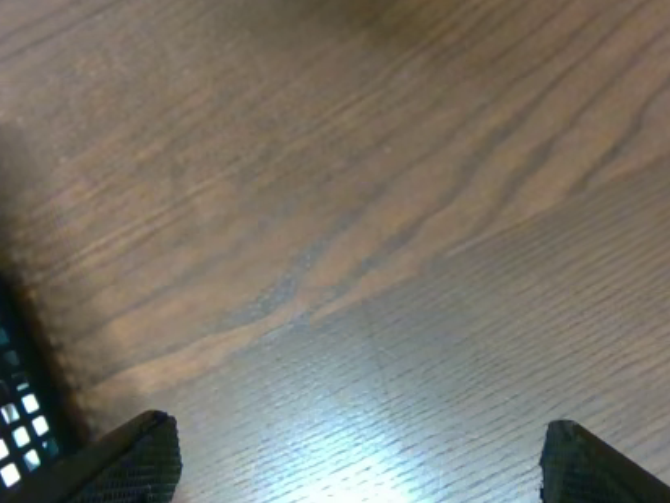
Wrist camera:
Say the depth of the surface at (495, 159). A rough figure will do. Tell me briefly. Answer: 26 cm, roughly.
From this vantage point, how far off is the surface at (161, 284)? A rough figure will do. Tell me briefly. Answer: Estimated at 28 cm.
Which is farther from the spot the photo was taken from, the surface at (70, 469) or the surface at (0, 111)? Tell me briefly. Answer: The surface at (0, 111), I'd say.
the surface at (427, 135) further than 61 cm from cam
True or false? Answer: false
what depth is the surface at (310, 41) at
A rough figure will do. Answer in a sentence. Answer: I'd say 26 cm.
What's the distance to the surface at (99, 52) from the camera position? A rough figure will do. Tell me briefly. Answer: Depth: 28 cm.
